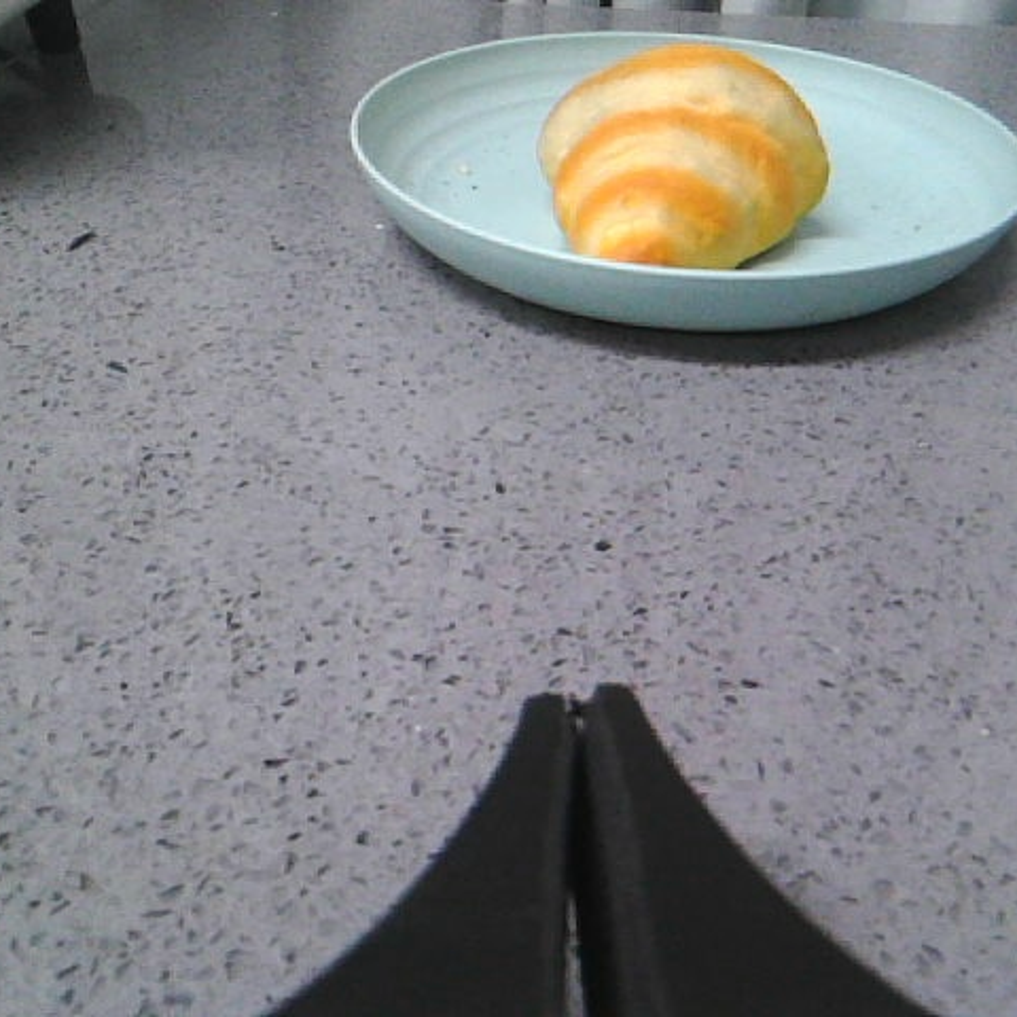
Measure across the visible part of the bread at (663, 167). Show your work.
Actual span ≈ 7.6 cm
Edges: (556, 203), (811, 118)
Span in the image = sqrt((811 - 556)^2 + (203 - 118)^2) = 269 px
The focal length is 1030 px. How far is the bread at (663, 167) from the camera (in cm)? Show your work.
Distance from the camera = focal length * actual span / span in the image = 1030 * 7.6 / 269 = 29.1 cm
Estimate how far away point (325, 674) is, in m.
0.176
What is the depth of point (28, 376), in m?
0.244
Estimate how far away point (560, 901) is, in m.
0.075
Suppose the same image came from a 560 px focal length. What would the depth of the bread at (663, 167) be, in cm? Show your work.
Distance from the camera = focal length * actual span / span in the image = 560 * 7.6 / 269 = 15.8 cm
